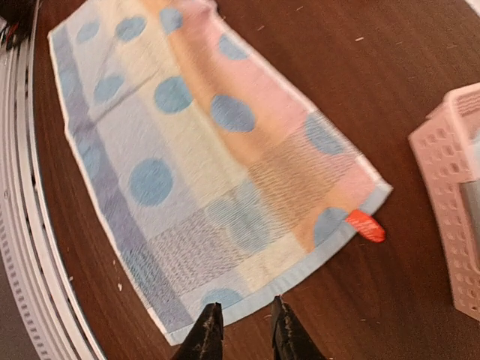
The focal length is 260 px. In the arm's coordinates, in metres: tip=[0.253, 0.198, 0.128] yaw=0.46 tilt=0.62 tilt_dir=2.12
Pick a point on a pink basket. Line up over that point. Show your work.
Pink basket: pixel (442, 146)
Going straight down, the gripper lands at: (256, 270)
Gap right in the image ≈ 0.155 m
Gap up in the image ≈ 0.090 m
Image right, in the arm's axes = (cos(yaw), sin(yaw)) = (cos(0.46), sin(0.46)) = (0.896, 0.444)
Image up, in the arm's axes = (-sin(yaw), cos(yaw)) = (-0.444, 0.896)
Move = gap right × image right + gap up × image up = 0.155 × (0.896, 0.444) + 0.090 × (-0.444, 0.896) = (0.099, 0.149) m
New position = tip + move = (0.253, 0.198) + (0.099, 0.149) = (0.352, 0.347) m
Length of the move = √(0.099² + 0.149²) = 0.179 m
Lined up before moving (within 0.02 m)? 0.179 ≥ 0.02, so no
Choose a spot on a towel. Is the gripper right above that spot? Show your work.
Towel: pixel (226, 185)
Going straight down, the gripper lands at: (256, 270)
Gap right in the image ≈ -0.025 m
Gap up in the image ≈ 0.074 m
Image right, in the arm's axes = (cos(yaw), sin(yaw)) = (cos(0.46), sin(0.46)) = (0.896, 0.444)
Image up, in the arm's axes = (-sin(yaw), cos(yaw)) = (-0.444, 0.896)
Move = gap right × image right + gap up × image up = -0.025 × (0.896, 0.444) + 0.074 × (-0.444, 0.896) = (-0.055, 0.055) m
New position = tip + move = (0.253, 0.198) + (-0.055, 0.055) = (0.198, 0.253) m
Length of the move = √((-0.055)² + 0.055²) = 0.078 m
Lined up (within 0.02 m)? 0.078 ≥ 0.02, so no
